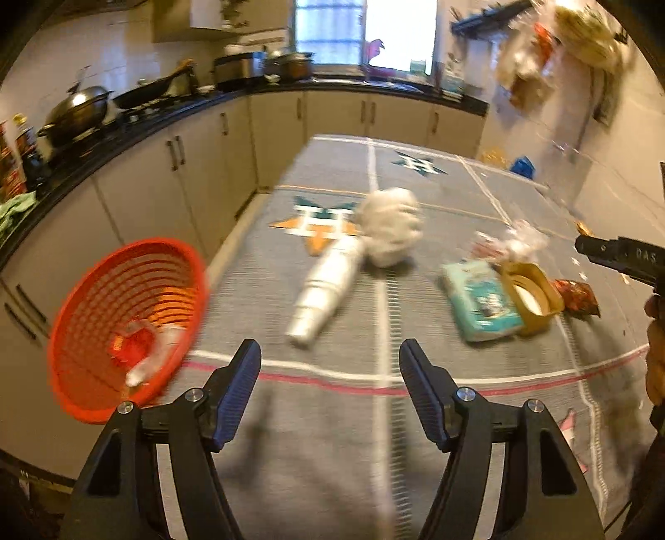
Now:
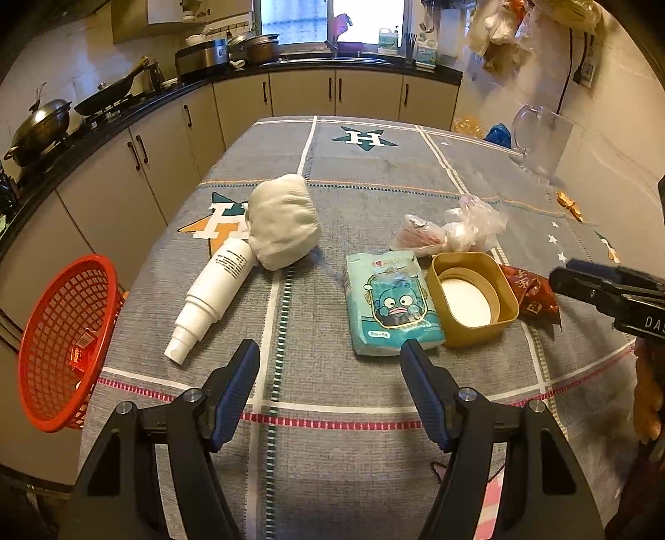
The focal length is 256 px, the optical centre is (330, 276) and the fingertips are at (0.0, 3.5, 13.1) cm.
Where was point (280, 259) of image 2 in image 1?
[390, 258]
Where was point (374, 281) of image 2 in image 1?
[466, 281]
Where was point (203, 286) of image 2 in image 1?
[330, 274]
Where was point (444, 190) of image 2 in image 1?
[490, 216]
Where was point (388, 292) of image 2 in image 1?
[478, 290]
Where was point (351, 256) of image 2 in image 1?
[443, 261]
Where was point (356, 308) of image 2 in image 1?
[464, 303]
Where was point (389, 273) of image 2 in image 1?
[476, 277]
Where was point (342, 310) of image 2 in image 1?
[439, 303]
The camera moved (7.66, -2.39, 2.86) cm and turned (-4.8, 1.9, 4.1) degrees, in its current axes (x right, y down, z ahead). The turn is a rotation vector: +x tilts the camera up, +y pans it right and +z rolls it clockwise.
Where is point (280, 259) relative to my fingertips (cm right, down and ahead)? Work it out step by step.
In image 1: (390, 258)
Lens distortion: small
Corrected for the turn = (390, 258) rotated by (4.8, -1.9, -4.1) degrees = (379, 233)
Shift in x = 379 - 280 = 99 px
Pixels from centre = 379 - 330 = 49 px
Depth = (focal length * move right - pixels from centre * move ahead) / shift = (256 * 7.66 - 49 * 2.86) / 99 = (1960.96 - 140.14) / 99 = 1820.82 / 99 = 18.4 cm
Right of the camera = (x - centre x) * depth / focal length = (280 - 330) * 18.4 / 256 = -3.6 cm
Down from the camera = (y - centre y) * depth / focal length = (259 - 276) * 18.4 / 256 = -1.2 cm
From the fingertips = (right, down, depth) - fingertips = (-3.6, -1.2, 18.4) - (0.0, 3.5, 13.1) = (-3.6, -4.7, 5.3) cm
Between the fingers? no
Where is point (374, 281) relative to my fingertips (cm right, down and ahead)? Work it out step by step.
In image 1: (466, 281)
Lens distortion: too large to triangulate
Depth by eye: about 17.0 cm
Right of the camera = (x - centre x) * depth / focal length = (374 - 330) * 17.0 / 256 = 2.9 cm
Down from the camera = (y - centre y) * depth / focal length = (281 - 276) * 17.0 / 256 = 0.3 cm
From the fingertips = (right, down, depth) - fingertips = (2.9, 0.3, 17.0) - (0.0, 3.5, 13.1) = (2.9, -3.2, 3.9) cm
Between the fingers? no
